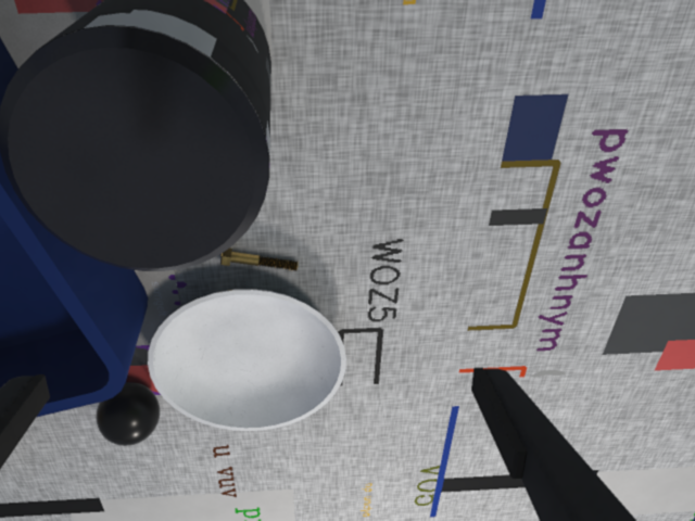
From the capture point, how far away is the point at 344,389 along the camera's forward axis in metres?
0.370

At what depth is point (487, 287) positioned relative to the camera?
33.2 centimetres

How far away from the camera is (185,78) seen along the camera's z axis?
137 mm

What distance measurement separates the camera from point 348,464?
1.369 feet

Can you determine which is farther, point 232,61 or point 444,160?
point 444,160

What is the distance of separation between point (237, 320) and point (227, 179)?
17.9 cm

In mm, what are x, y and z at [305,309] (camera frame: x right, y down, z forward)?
(-23, 27, 303)

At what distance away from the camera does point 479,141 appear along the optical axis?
10.93 inches

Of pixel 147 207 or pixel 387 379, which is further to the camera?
pixel 387 379

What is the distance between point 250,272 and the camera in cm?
30.8

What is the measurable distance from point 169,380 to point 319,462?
5.78 inches

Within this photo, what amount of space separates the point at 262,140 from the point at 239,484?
1.123ft

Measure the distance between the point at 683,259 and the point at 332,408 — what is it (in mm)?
234

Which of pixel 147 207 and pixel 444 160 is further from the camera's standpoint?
pixel 444 160

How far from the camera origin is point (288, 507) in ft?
1.453

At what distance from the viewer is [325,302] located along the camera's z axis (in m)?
0.326

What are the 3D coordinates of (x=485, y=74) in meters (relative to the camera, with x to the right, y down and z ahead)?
(0.063, -0.085, 0.259)
